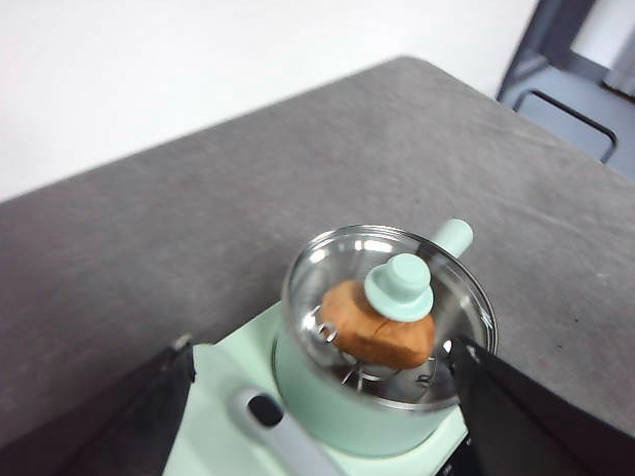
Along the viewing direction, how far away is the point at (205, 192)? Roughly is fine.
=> 59 cm
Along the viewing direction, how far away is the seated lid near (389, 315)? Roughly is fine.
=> 31 cm
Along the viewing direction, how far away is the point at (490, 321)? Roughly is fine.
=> 34 cm
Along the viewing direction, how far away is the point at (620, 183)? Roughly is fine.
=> 78 cm
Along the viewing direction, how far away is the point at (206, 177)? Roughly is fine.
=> 61 cm
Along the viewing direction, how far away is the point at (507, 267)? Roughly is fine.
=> 60 cm
